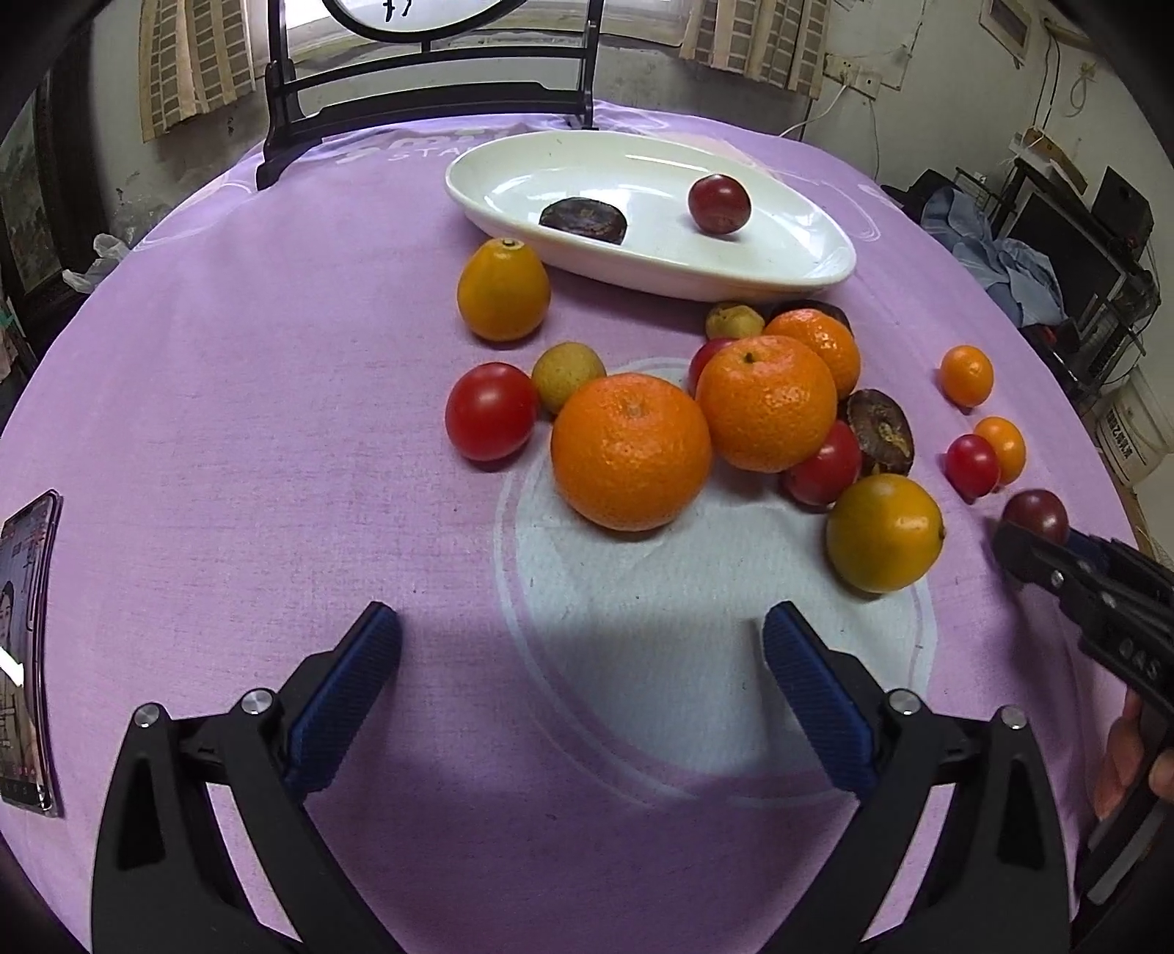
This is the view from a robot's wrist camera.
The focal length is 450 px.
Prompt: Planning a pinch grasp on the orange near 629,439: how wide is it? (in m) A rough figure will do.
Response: 0.04 metres

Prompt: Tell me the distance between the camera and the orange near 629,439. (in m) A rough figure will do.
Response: 0.11 metres

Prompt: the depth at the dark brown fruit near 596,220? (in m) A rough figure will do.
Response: 0.19 metres

